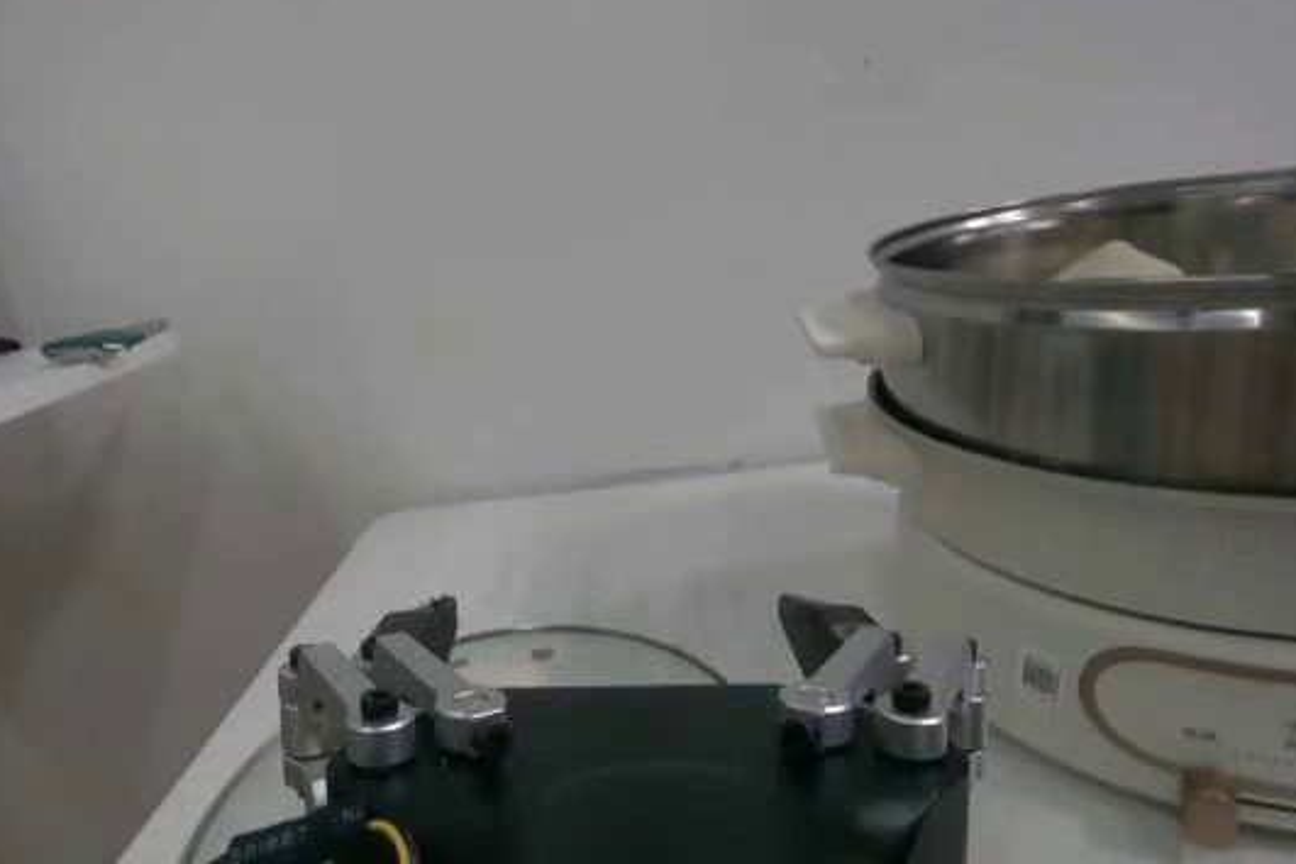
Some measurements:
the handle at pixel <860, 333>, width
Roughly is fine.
53 mm

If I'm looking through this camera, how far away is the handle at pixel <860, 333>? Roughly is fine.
362 mm

